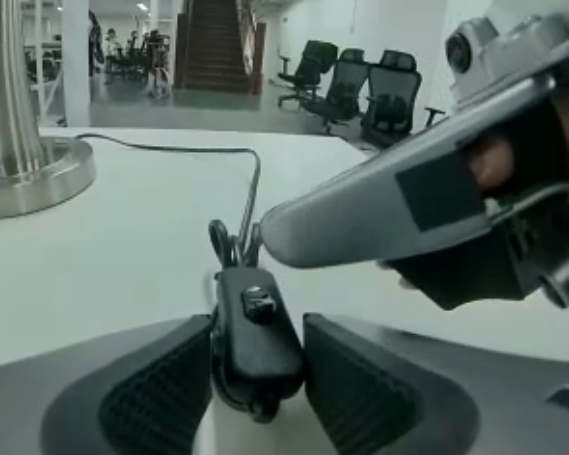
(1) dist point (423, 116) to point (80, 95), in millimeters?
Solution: About 3635 millimeters.
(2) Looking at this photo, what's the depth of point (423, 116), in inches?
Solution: It's about 110.3 inches away.
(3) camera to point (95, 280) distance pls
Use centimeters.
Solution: The depth is 15.7 centimeters.
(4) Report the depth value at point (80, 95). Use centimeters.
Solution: 237.0 centimeters, roughly.
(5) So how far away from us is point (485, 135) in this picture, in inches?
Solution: Its depth is about 2.8 inches.
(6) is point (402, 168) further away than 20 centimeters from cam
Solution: No.
